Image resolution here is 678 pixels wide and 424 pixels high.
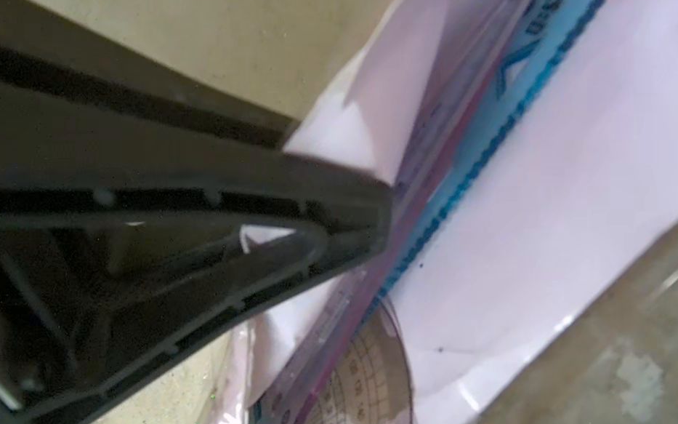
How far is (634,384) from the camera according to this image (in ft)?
0.329

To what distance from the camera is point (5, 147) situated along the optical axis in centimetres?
6.1

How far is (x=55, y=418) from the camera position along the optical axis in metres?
0.089

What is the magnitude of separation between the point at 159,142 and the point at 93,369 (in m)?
0.045

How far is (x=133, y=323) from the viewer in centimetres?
9.3

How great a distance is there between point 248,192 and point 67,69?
0.031m

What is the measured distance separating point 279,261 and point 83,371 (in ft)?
0.136

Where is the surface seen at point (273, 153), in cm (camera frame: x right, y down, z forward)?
(-1.1, -0.8, 8.0)

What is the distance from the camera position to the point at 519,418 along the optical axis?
0.113 m

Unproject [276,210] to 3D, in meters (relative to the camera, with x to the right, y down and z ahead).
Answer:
(-0.011, 0.000, 0.082)

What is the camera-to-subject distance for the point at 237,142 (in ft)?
0.257

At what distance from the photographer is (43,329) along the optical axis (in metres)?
0.083

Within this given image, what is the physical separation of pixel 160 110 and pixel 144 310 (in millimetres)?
37

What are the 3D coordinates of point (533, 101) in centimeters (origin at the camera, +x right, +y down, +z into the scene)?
(4.5, -2.3, 12.0)

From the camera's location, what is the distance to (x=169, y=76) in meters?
0.084

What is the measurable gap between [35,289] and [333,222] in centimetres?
5.0

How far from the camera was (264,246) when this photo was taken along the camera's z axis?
0.092m
